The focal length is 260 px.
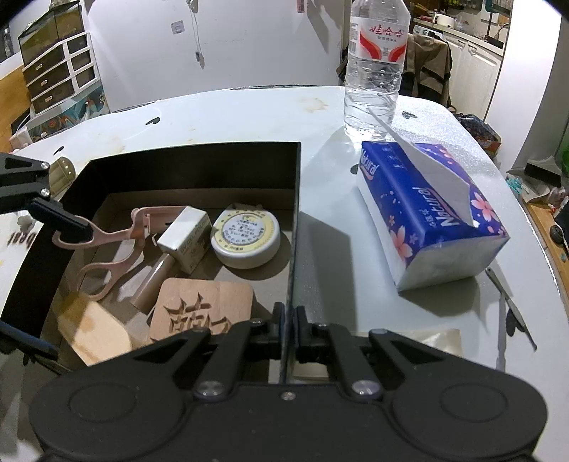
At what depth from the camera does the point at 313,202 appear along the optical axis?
0.23 meters

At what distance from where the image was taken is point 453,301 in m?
0.17

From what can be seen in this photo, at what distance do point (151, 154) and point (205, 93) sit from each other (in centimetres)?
31.3

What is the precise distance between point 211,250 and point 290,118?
0.763 ft

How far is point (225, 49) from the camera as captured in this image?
2.703ft

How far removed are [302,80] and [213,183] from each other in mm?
976

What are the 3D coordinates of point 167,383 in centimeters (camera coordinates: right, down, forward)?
(-3.0, 3.3, 5.3)

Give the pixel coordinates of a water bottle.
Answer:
(373, 68)

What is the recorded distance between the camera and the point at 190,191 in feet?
0.70

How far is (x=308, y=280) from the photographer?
0.19 m

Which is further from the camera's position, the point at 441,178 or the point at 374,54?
the point at 374,54

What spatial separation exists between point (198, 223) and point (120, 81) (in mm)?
1269

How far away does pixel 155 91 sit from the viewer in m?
0.95

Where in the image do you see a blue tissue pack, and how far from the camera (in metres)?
(430, 210), 0.148 metres

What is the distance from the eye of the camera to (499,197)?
9.35 inches

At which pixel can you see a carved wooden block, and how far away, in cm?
[199, 306], 15.4 cm

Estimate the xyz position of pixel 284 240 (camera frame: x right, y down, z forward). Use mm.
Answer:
(-4, -5, 205)

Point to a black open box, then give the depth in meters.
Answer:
(199, 156), 0.186 meters

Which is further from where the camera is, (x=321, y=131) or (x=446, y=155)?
(x=321, y=131)

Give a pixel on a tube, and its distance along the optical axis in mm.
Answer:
(154, 283), 160 mm

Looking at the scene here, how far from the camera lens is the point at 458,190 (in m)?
0.12

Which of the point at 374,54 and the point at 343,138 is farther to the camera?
the point at 343,138

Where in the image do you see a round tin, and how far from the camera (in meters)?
[245, 236], 0.185 meters
